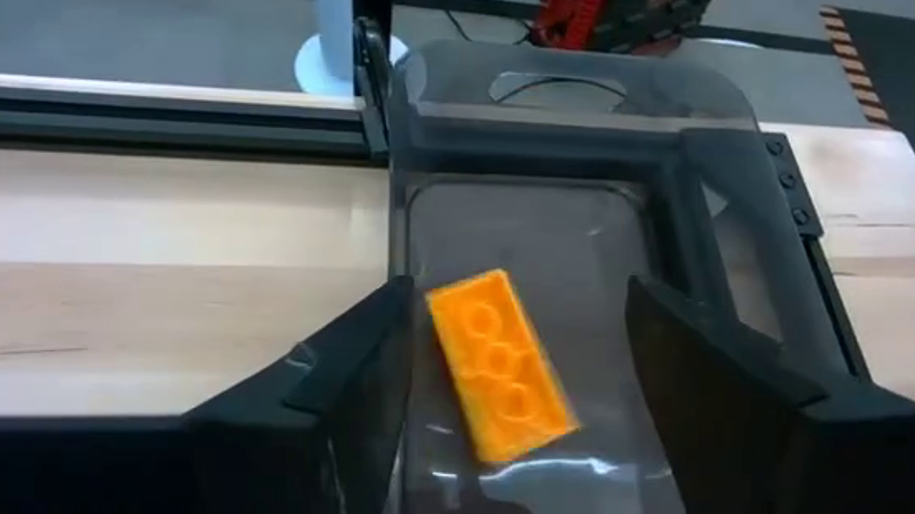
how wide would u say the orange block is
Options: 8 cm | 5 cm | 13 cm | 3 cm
3 cm
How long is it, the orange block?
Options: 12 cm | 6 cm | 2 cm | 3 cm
6 cm
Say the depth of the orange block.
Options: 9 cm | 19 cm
19 cm
